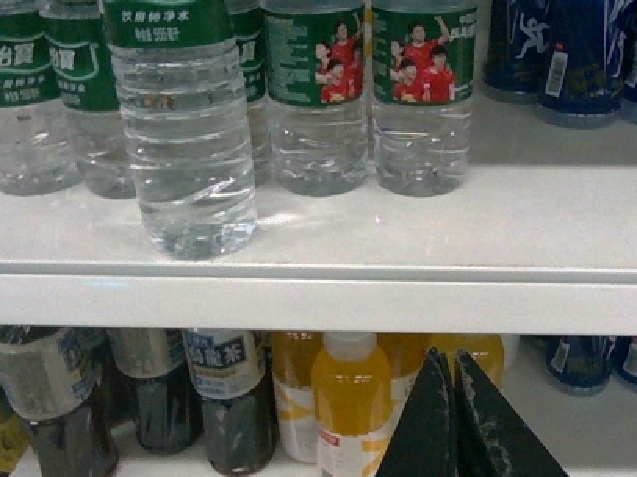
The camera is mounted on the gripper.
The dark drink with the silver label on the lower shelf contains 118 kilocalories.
in the picture how much farther away the spot at pixel 426,169 is than the spot at pixel 460,371
About 299 mm.
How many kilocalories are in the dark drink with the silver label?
118 kilocalories
Out of the spot at pixel 536,407 and the spot at pixel 515,28, which is closer in?
The spot at pixel 515,28.
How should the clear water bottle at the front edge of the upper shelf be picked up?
Grip it gently around the middle so the thin plastic doesn't crumple, and lift it straight up without knocking its neighbours.
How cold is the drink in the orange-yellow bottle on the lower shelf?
Can't tell from a photo.
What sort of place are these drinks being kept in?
They are standing on white shelves, one above the other, like a store display.
Which is closer: the yellow juice bottles at 351,433, the spot at pixel 63,10?
The spot at pixel 63,10.
